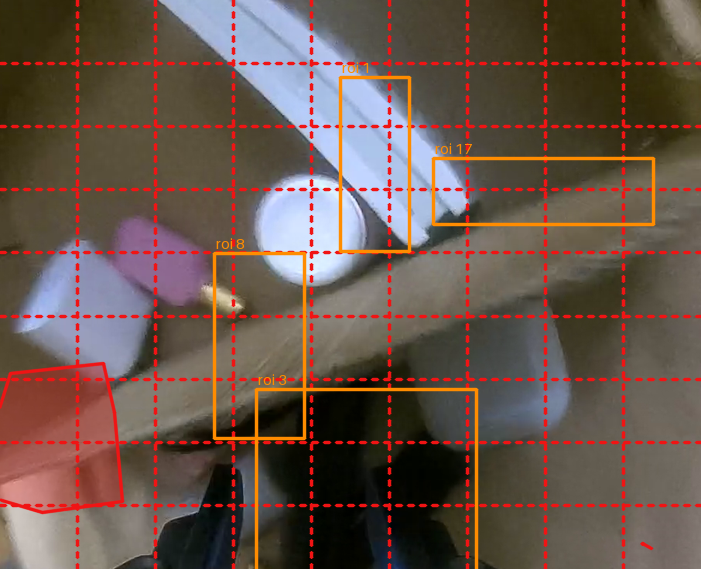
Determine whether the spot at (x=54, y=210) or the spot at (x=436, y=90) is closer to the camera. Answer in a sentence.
Of the spot at (x=54, y=210) and the spot at (x=436, y=90), the camera is closer to the spot at (x=436, y=90).
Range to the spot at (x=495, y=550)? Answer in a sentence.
The depth at the spot at (x=495, y=550) is 11.7 centimeters.
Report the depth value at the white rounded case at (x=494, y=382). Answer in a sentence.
In camera coordinates, the white rounded case at (x=494, y=382) has a depth of 11.1 centimeters.
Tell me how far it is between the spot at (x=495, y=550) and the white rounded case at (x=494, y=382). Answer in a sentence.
The spot at (x=495, y=550) and the white rounded case at (x=494, y=382) are 5.2 centimeters apart.
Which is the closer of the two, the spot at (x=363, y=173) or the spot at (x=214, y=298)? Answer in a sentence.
In the depth comparison of the spot at (x=363, y=173) and the spot at (x=214, y=298), the closer one is the spot at (x=363, y=173).
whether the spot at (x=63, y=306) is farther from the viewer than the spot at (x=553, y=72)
yes
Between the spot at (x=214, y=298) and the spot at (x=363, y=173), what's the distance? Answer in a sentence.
The Euclidean distance from the spot at (x=214, y=298) to the spot at (x=363, y=173) measures 8.5 centimeters.
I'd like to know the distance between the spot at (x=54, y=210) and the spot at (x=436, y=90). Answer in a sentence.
The actual distance between the spot at (x=54, y=210) and the spot at (x=436, y=90) is close to 18.6 centimeters.
